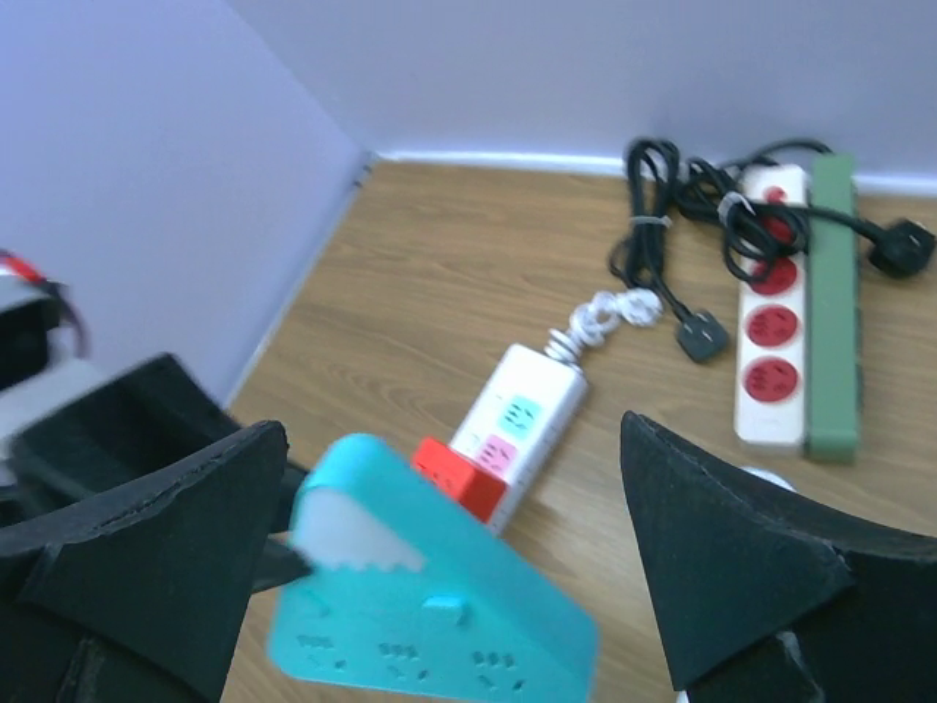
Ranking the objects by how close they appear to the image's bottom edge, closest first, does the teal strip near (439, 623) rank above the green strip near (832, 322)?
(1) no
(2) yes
(2)
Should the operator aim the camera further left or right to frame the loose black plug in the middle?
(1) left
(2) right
(2)
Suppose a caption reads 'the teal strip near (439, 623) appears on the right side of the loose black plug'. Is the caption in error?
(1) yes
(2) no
(1)
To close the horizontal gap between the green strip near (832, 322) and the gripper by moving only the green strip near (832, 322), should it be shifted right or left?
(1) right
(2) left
(2)
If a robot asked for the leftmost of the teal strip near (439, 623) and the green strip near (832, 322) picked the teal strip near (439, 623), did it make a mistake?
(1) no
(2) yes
(1)
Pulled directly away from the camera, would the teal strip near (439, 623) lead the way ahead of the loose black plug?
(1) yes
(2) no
(2)
